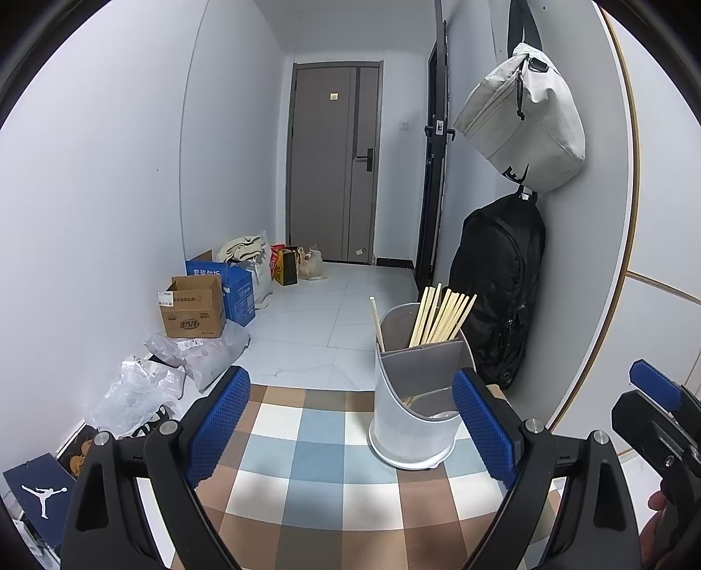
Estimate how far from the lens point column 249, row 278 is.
The camera is 1.387 metres from point column 249, row 278.
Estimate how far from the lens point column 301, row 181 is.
The camera is 2.364 metres from point column 301, row 181.
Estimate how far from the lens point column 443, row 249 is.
The camera is 1.332 metres from point column 443, row 249.
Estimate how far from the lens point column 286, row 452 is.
The camera is 0.298 metres from point column 286, row 452.
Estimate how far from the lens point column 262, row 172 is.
The camera is 1.980 metres from point column 262, row 172.
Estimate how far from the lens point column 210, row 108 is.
The camera is 1.079 metres from point column 210, row 108.
